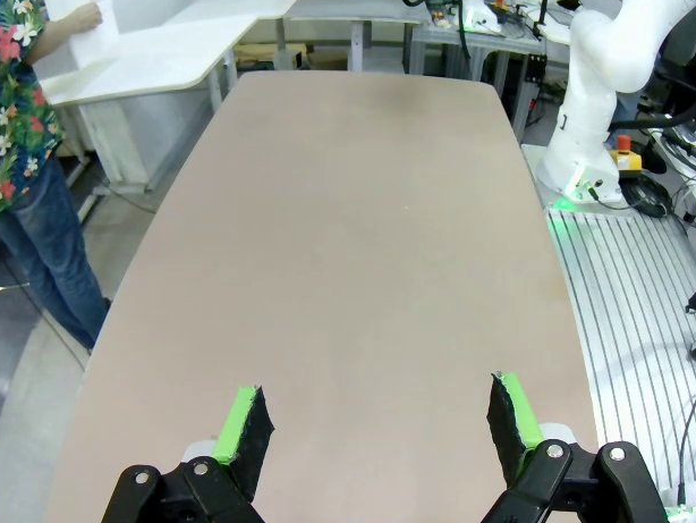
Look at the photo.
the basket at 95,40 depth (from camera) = 39.1 inches
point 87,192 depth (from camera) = 81.4 inches
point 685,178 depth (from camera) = 30.2 inches
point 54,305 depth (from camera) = 44.4 inches
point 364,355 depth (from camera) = 17.5 inches
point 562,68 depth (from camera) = 129.0 inches
